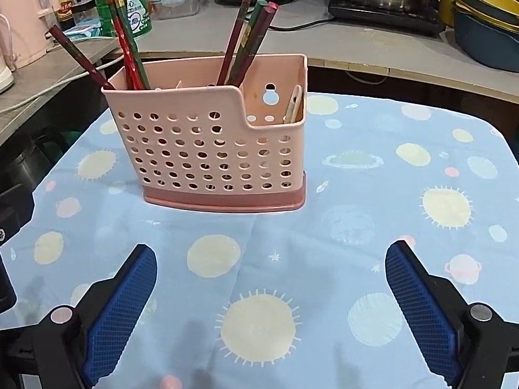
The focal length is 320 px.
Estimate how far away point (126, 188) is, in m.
0.37
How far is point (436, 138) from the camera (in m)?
0.41
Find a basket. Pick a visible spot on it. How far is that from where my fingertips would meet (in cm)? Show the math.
Where the fingertips would meet: pixel (274, 251), depth ≈ 12.9 cm
Basket: pixel (202, 145), depth ≈ 28.4 cm
Forward = object depth − fingertip depth = 28.4 − 12.9 = 15.5 cm
Right of the fingertips ≈ -6.4 cm
Down from the fingertips ≈ -5.2 cm
Total distance = √(forward² + right² + down²) = √(15.5² + (-6.4)² + (-5.2)²) = 17.6 cm
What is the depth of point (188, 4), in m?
0.74
